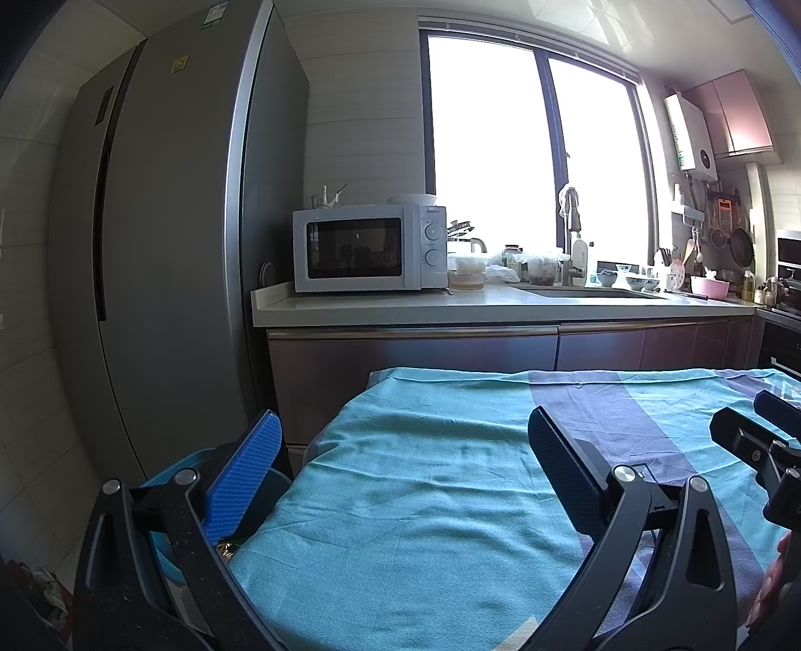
Input: Dragging the fridge at (179, 179) to the right in the image: toward the centre or away from the centre?
Output: toward the centre
Input: From the camera's own point of view, is the fridge at (179, 179) toward its left or right?
Output: left
